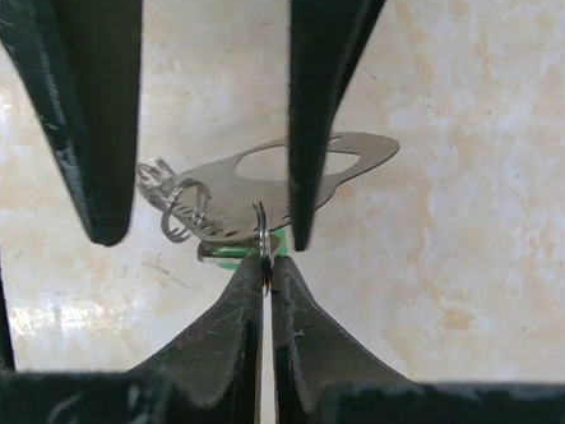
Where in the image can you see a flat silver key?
(235, 194)

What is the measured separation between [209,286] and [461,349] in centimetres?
16.9

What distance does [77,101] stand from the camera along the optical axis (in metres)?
0.09

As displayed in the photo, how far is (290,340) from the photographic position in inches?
3.47

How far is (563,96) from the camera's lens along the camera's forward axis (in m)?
0.34

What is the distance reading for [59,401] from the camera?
0.03m

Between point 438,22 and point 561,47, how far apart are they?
82 millimetres

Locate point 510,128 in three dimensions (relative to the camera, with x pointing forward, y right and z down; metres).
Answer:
(0.343, 0.144, -0.053)

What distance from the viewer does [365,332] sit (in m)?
0.35

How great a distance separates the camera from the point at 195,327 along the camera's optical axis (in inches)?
3.68

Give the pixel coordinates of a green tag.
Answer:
(236, 253)

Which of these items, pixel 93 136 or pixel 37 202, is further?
pixel 37 202

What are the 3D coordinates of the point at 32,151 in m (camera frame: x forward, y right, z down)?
(0.317, -0.145, -0.035)

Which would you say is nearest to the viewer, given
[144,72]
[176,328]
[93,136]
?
[93,136]

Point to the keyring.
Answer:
(260, 217)

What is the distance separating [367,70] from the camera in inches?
12.96

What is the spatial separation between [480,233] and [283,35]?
6.87 inches

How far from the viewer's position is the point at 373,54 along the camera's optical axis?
1.076ft

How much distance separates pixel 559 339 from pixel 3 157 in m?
0.37

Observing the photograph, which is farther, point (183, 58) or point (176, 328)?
point (176, 328)
